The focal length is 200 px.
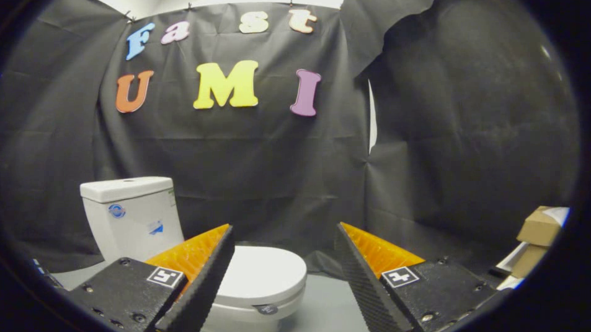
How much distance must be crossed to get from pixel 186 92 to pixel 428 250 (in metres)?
1.451

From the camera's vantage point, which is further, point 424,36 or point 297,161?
point 297,161

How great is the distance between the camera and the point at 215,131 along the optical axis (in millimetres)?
1040

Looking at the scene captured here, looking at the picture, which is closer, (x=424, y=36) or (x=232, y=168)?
(x=424, y=36)

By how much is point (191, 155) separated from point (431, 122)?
1195mm

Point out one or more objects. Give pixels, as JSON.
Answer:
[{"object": "bowl", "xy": [250, 316]}]

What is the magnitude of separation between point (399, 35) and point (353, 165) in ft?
2.551

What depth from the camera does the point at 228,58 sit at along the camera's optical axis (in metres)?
0.937

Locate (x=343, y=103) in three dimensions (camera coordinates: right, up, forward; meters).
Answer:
(0.269, 0.387, 1.025)

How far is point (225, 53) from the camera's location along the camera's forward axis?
0.927m

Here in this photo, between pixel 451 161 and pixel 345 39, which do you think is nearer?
pixel 451 161

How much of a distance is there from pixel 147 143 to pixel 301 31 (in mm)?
1244

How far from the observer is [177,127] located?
1000mm

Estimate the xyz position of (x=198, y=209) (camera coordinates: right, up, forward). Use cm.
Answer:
(-60.4, -32.8, 112.3)

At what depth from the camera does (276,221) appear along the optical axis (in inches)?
47.68

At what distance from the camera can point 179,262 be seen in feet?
0.304

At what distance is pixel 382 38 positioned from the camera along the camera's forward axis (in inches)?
23.47

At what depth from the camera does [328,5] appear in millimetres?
918
